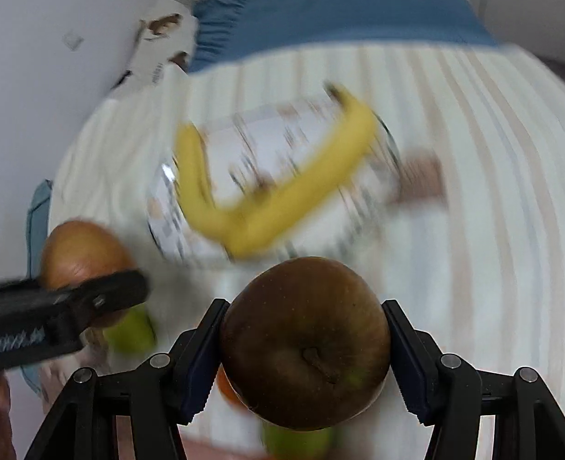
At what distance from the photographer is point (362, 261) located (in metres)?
0.211

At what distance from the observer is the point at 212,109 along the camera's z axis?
0.328 meters

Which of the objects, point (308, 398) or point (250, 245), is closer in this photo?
point (308, 398)

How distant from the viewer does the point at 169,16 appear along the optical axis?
925 millimetres

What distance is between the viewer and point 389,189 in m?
0.214

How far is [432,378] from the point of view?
0.062 meters

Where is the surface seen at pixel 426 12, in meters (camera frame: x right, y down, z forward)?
(0.501, -0.794, 0.707)

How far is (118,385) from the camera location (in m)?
0.066

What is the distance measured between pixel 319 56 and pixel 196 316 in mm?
320

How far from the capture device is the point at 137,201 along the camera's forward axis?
0.311 meters

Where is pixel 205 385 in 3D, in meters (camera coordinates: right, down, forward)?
(-0.025, 0.050, 0.080)

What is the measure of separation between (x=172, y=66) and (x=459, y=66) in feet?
1.207

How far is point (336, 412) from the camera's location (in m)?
0.075

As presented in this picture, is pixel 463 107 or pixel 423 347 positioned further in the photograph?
pixel 463 107

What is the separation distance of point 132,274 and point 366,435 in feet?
0.607

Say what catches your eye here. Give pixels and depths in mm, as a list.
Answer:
- darker brown-red apple [304,344]: 80 mm

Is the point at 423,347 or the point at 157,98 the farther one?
the point at 157,98
